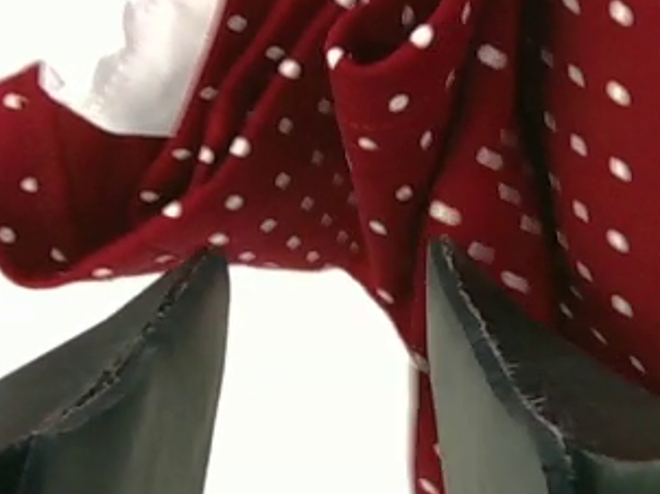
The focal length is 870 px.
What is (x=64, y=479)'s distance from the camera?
0.069 metres

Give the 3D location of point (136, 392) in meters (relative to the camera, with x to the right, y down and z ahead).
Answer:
(-0.019, 0.014, 0.091)

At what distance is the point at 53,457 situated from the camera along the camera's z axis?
0.068 meters

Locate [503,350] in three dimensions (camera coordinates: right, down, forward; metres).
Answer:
(0.020, 0.011, 0.101)

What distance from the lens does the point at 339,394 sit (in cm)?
25.9

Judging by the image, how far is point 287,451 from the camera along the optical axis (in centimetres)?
27.2

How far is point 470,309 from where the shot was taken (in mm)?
115

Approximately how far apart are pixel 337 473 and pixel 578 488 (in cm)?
22.0

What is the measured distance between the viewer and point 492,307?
11.7 cm

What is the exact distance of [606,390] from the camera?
8.9 centimetres

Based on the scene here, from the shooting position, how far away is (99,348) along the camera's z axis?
0.104 meters

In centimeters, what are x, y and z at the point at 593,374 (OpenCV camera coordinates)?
(2.8, 1.3, 9.4)

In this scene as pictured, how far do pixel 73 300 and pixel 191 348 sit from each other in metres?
0.218

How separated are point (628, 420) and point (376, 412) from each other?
17.7 centimetres

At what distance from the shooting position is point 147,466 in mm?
94
